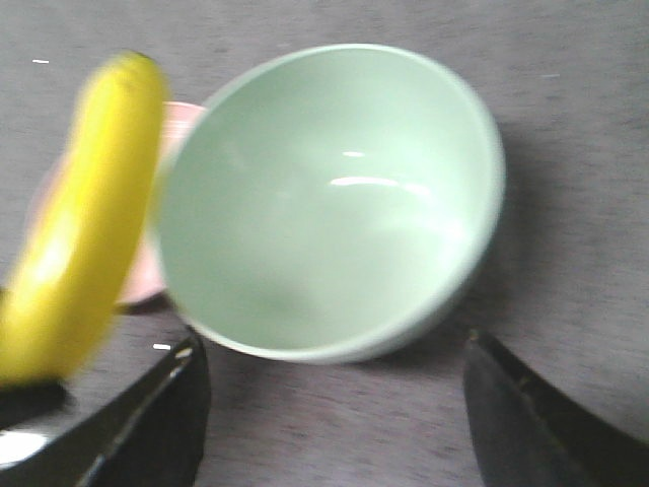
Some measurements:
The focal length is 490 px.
Ranking pixel (496, 397) and pixel (99, 84) by distance from the camera, which comes out farther? Tell me briefly.
Looks like pixel (99, 84).

Estimate the camera's range to pixel (346, 233). No need to be exact. Tell me briefly.
Roughly 35 cm from the viewpoint.

Depth of pixel (404, 428) from the viewer? No need to be exact. Answer in a sentence.
The depth is 28 cm.

Going by depth from the camera, is pixel (203, 465) the nearer one relative to pixel (537, 462)?
nope

What's the z-distance of pixel (531, 290) from the camera? No need to be exact. Answer in a sentence.
The camera is 30 cm from pixel (531, 290).

